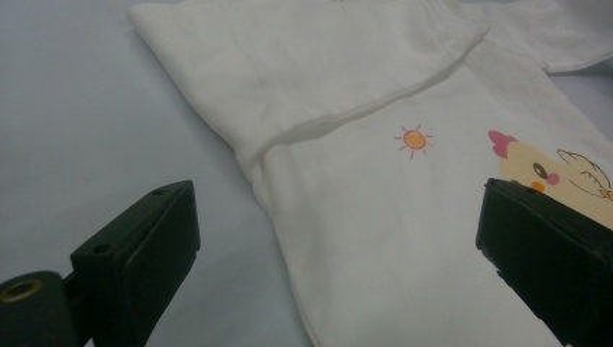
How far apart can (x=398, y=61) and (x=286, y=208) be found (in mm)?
152

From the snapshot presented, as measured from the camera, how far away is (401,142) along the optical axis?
0.639 ft

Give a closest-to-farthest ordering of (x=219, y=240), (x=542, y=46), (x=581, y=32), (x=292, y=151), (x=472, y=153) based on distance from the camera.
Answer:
(x=219, y=240)
(x=292, y=151)
(x=472, y=153)
(x=542, y=46)
(x=581, y=32)

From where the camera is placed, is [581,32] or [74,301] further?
[581,32]

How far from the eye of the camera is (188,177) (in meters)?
0.150

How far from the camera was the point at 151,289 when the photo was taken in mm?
68

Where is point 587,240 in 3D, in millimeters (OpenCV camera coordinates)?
(57, 14, 63)

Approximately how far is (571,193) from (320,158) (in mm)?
178

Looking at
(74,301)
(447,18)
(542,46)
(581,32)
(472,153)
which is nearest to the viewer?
(74,301)

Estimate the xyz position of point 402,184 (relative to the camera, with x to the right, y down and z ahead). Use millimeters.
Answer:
(54, 6, 178)

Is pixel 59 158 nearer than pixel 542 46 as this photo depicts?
Yes

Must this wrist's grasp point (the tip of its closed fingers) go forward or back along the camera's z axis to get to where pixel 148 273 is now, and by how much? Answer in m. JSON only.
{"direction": "back", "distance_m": 0.047}

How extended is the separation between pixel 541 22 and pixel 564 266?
41.2 centimetres

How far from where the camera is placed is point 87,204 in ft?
0.433

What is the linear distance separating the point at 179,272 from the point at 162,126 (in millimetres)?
102

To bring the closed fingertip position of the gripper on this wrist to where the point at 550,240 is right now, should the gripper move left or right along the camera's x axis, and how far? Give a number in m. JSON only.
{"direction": "right", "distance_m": 0.044}

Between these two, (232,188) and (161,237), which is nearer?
(161,237)

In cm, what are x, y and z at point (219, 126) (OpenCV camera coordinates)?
(-4.3, -2.3, 15.5)

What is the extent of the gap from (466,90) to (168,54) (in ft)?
0.703

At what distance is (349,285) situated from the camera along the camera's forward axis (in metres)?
0.138

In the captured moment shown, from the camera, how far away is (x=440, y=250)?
161 millimetres

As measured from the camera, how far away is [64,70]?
0.165m

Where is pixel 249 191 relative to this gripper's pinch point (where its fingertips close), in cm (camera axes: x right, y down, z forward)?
(-3.8, 0.1, 4.1)

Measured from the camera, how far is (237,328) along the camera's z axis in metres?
0.121

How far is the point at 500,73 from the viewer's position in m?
0.257

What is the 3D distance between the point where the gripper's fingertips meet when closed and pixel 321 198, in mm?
45

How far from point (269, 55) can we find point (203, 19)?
1.82 inches
